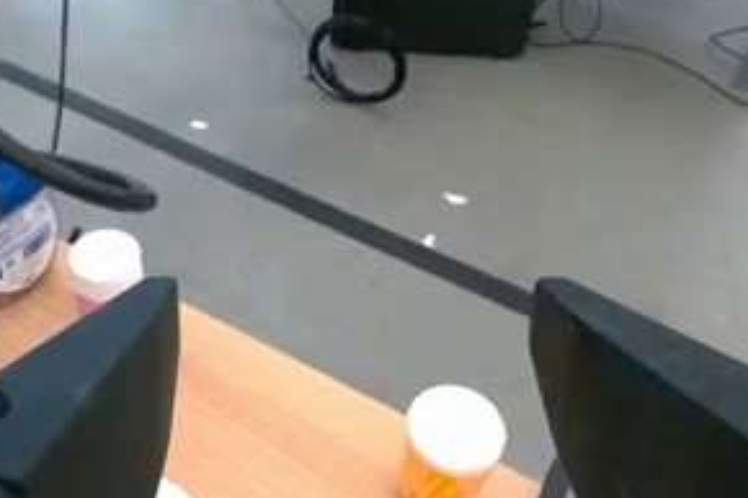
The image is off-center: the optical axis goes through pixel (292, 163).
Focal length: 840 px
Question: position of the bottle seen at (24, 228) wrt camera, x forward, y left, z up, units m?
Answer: (0.503, 0.156, -0.038)

